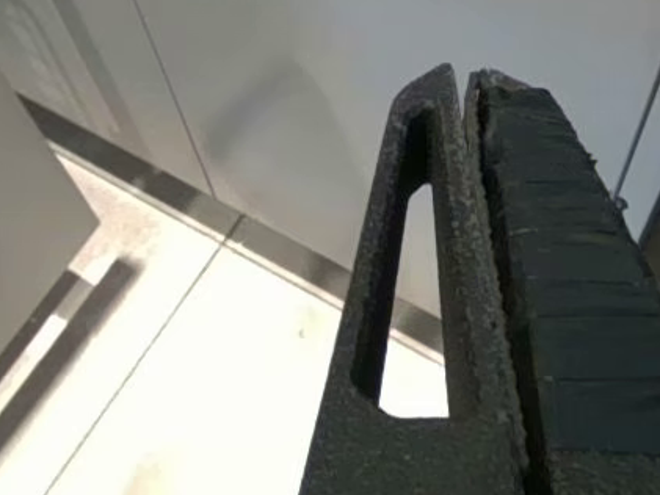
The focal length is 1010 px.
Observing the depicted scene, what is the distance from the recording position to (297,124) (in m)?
0.627

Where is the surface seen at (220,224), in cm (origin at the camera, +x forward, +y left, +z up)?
(93.8, 10.0, 2.2)

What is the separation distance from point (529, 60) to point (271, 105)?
0.230m

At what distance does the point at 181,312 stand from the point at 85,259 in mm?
105

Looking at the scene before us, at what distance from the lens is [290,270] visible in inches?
36.17

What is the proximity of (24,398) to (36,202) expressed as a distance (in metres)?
0.213

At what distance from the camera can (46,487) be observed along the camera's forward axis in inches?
34.94

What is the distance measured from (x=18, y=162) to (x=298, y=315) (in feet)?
0.947

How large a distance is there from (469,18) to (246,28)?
0.168 m

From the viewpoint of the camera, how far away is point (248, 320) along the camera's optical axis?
2.983ft

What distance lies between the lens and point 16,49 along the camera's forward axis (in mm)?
794

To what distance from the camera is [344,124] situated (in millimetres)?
589

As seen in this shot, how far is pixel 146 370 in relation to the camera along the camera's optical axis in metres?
0.906

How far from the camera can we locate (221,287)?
3.019 feet

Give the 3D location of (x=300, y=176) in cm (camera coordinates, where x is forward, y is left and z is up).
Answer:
(69.5, 2.0, 5.0)

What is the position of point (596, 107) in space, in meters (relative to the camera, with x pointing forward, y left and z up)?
(0.432, -0.117, 0.061)

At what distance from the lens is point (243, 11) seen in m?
0.537
